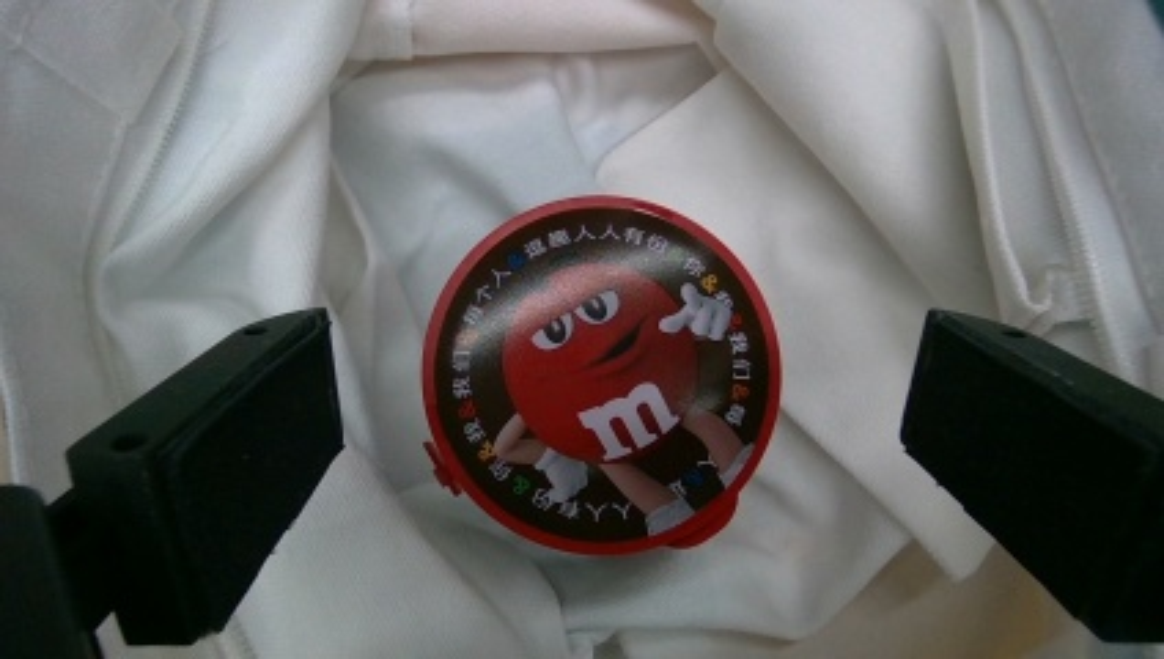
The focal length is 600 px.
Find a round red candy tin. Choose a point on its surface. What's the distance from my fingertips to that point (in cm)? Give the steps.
Where the fingertips would meet: pixel (632, 369), depth ≈ 11.4 cm
Round red candy tin: pixel (605, 352), depth ≈ 10.4 cm
Ahead = object depth − fingertip depth = 10.4 − 11.4 = -1.0 cm
Right of the fingertips ≈ -0.6 cm
Down from the fingertips ≈ -0.3 cm
Distance = √(ahead² + right² + down²) = √((-1.0)² + (-0.6)² + (-0.3)²) = 1.2 cm
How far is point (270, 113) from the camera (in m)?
0.139
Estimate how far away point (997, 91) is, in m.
0.143
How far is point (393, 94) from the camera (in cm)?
18.8
